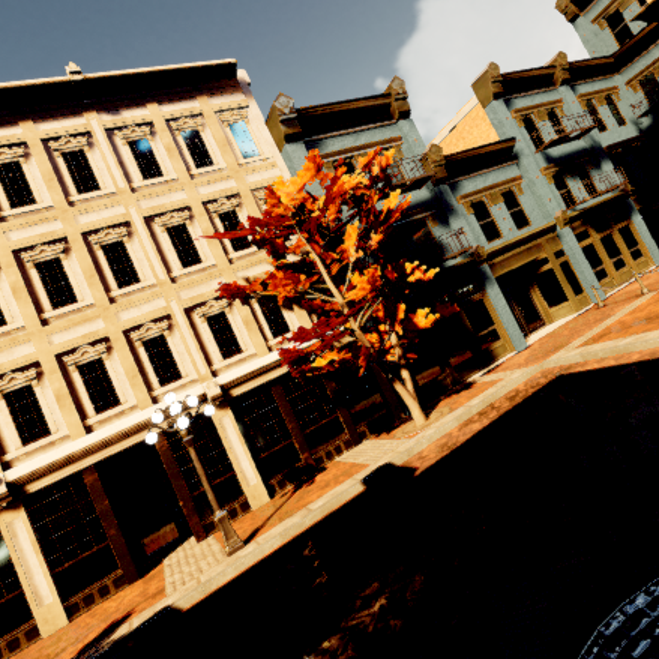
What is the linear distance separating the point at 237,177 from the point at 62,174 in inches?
191

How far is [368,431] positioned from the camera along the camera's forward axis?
1573 centimetres

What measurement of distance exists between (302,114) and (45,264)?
902 centimetres

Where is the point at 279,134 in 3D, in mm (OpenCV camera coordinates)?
(-1630, -6677, 16107)

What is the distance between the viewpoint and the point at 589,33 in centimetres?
2391

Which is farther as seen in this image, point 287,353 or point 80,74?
point 80,74

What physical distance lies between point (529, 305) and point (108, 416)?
15670mm

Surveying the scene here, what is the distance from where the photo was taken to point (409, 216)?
17200 mm

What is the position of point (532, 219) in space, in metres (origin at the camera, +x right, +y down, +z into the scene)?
(8.75, -4.73, 19.41)

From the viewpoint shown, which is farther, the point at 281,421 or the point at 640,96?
the point at 640,96

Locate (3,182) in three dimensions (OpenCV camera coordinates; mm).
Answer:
(-8750, -4085, 13962)

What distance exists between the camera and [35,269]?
1376 cm

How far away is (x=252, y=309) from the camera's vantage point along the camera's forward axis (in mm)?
15377

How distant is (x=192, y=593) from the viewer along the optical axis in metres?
9.91

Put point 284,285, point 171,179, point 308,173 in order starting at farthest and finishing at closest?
point 171,179
point 308,173
point 284,285

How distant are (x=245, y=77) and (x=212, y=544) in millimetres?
15051

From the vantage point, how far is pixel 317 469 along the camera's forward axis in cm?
1495

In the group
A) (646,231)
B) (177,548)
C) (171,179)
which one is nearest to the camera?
(177,548)

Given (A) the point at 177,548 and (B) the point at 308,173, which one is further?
(A) the point at 177,548

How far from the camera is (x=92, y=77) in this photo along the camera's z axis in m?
14.4

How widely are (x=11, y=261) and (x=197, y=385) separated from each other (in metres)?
5.68

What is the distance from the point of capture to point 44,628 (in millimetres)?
12370

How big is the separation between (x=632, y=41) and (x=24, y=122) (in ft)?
88.5
